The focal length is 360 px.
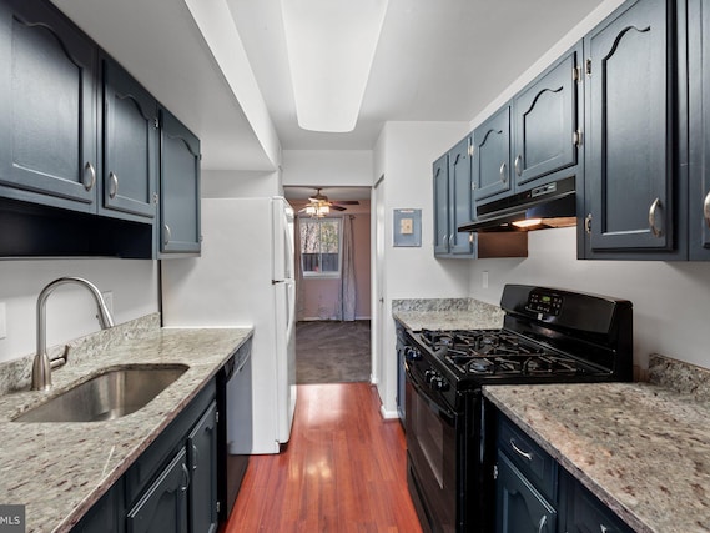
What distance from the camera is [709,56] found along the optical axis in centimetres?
90

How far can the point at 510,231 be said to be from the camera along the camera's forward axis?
2.25 metres

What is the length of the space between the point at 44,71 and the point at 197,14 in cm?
49

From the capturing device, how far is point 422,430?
1.81 m

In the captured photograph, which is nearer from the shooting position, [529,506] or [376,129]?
[529,506]

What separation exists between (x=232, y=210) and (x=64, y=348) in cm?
120

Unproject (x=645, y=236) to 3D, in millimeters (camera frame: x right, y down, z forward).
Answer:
(821, -85, 1062)

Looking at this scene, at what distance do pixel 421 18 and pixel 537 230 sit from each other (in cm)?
127

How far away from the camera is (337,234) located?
7124mm

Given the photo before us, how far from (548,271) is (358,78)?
1.65 m

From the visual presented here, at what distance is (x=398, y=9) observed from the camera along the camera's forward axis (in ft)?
5.43

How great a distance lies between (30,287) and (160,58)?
3.20 feet

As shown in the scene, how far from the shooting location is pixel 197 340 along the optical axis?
6.52ft

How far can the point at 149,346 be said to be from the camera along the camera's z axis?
1841 mm

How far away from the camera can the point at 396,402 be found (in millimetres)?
2967

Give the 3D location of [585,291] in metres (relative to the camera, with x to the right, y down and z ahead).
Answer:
(1.10, 0.12, 1.78)

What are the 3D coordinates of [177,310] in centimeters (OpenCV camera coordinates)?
(-115, 28, 227)

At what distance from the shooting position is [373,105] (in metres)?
2.70

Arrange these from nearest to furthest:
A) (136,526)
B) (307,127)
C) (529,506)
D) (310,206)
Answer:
1. (136,526)
2. (529,506)
3. (307,127)
4. (310,206)

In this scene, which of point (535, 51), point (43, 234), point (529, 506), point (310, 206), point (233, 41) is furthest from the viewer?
point (310, 206)

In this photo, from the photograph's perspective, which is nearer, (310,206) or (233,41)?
(233,41)

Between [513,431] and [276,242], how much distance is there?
1.71 metres
